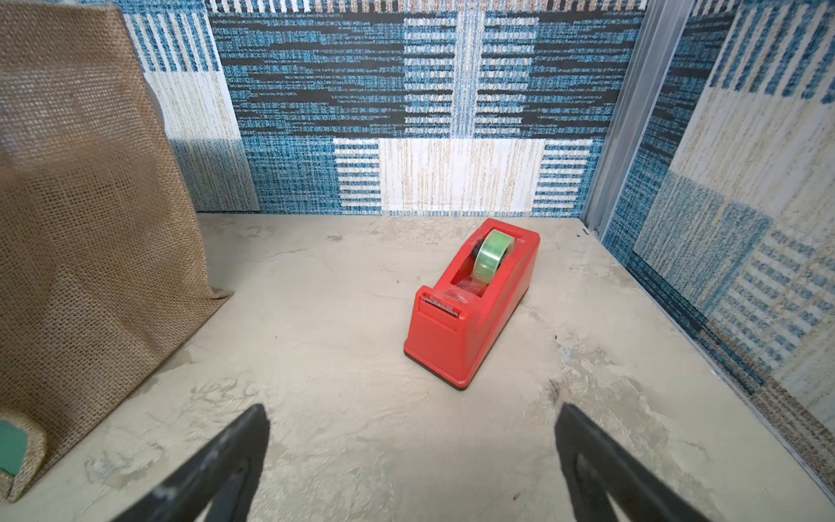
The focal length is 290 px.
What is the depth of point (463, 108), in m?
0.425
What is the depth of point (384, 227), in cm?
44.3
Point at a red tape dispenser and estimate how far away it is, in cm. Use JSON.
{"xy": [462, 312], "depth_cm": 20.4}
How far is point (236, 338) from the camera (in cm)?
27.2
